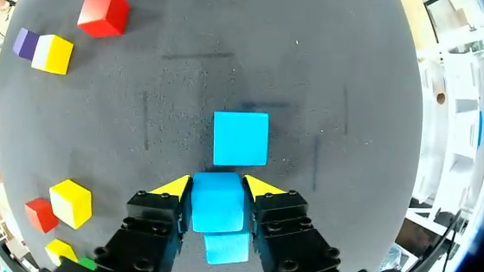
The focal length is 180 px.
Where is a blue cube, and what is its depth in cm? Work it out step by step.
Location: (240, 143)
Opposite edges: (214, 138), (268, 140)
Size in pixels = sqrt((268 - 214)^2 + (140 - 138)^2) = 54 px
Physical size: about 3.0 cm
Distance = focal length * physical size / size in pixels = 180 * 3.0 / 54 = 10.0 cm
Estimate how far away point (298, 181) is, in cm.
13.1
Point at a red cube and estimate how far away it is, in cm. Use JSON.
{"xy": [106, 9], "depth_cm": 9.6}
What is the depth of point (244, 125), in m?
0.099
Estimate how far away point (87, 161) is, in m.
0.122
